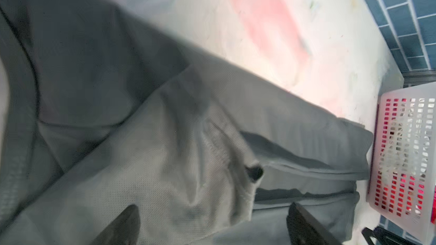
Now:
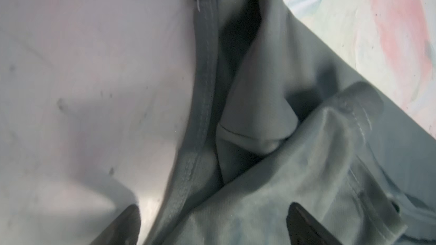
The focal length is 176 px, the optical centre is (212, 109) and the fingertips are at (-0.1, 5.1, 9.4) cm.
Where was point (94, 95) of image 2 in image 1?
out of view
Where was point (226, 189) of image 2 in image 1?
[64, 178]
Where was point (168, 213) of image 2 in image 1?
out of view
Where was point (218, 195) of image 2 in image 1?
[56, 186]
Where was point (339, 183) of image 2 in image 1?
[196, 157]
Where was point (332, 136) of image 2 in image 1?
[173, 114]
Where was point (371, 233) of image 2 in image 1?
[238, 197]
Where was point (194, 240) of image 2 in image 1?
[29, 235]
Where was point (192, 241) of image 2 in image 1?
[26, 237]
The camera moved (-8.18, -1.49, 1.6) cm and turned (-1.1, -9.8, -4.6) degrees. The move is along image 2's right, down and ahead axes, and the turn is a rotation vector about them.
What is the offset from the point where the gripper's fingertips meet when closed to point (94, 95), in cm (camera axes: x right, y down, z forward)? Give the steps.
Same point in image 1: out of view, so can't triangulate
Estimated depth: about 8.3 cm
Right of the camera = (x - centre x) * depth / focal length = (94 - 212) * 8.3 / 176 = -5.6 cm
Down from the camera = (y - centre y) * depth / focal length = (95 - 109) * 8.3 / 176 = -0.7 cm
Offset = (right, down, depth) - fingertips = (-5.6, -0.7, 8.3) - (-0.1, 5.1, 9.4) = (-5.5, -5.8, -1.1) cm
Between the fingers? no
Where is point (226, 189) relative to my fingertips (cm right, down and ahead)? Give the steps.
Same point in image 1: (64, 178)
Lens distortion: small
Corrected for the turn = (64, 178) rotated by (1.1, 9.8, 4.6) degrees = (106, 157)
Parallax in x = 106 - 226 = -120 px
Pixels from centre = 106 - 212 = -106 px
Depth = (focal length * move right - pixels from centre * move ahead) / parallax = (176 * (-8.18) - (-106) * 1.6) / (-120) = (-1439.68 - (-169.6)) / (-120) = -1270.08 / (-120) = 10.6 cm
Right of the camera: about 0.8 cm
Down from the camera: about 4.5 cm
Offset = (right, down, depth) - fingertips = (0.8, 4.5, 10.6) - (-0.1, 5.1, 9.4) = (0.9, -0.6, 1.2) cm
Between the fingers? maybe
